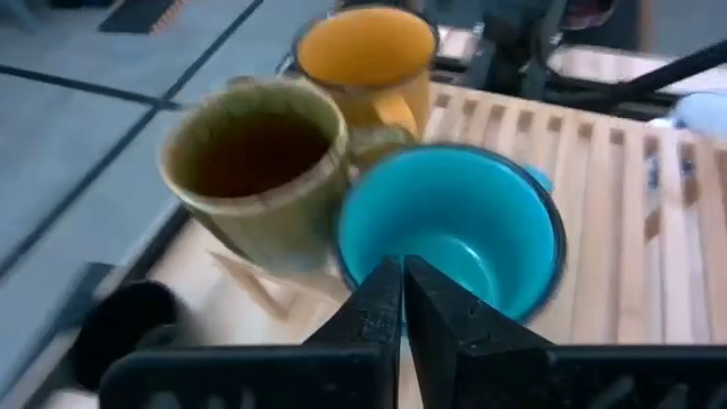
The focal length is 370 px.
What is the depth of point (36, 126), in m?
2.157
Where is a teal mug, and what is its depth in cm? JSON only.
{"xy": [448, 205], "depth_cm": 23.3}
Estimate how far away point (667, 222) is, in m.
0.282
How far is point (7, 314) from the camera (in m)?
1.450
